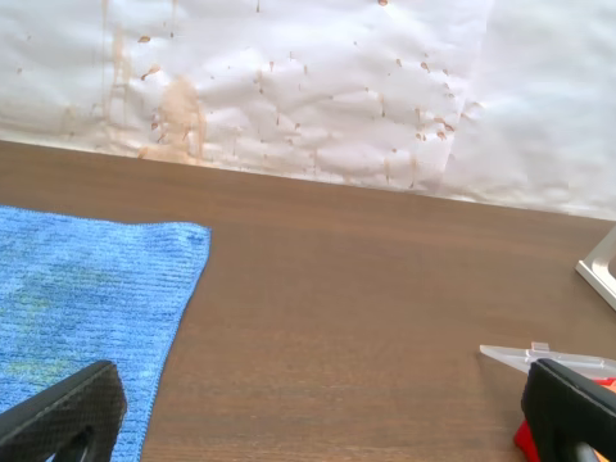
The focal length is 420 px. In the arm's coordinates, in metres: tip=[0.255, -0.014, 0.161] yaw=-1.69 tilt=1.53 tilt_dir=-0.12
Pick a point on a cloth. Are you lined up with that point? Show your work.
Cloth: at (16, 308)
Spot straight below the gripper: below the image
Offset right in the image ≈ -0.214 m
Offset up in the image ≈ 0.167 m
Image right, in the arm's axes = (cos(yaw), sin(yaw)) = (cos(-1.69), sin(-1.69)) = (-0.119, -0.993)
Image up, in the arm's axes = (-sin(yaw), cos(yaw)) = (0.993, -0.119)
Move = offset right * image right + offset up * image up = -0.214 * (-0.119, -0.993) + 0.167 * (0.993, -0.119) = (0.191, 0.193) m
Target = tip + move = (0.255, -0.014) + (0.191, 0.193) = (0.446, 0.179) m
Distance to move = sqrt(0.191^2 + 0.193^2) = 0.272 m
Lined up (within 0.02 m)? 0.272 >= 0.02, so no
